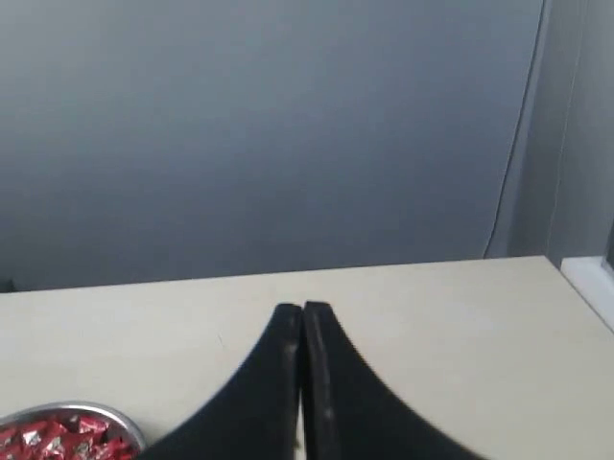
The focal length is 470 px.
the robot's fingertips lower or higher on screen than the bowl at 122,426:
higher
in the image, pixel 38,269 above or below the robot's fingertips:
above
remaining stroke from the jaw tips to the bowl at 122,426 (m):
0.265
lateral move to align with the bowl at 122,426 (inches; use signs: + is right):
-6.9
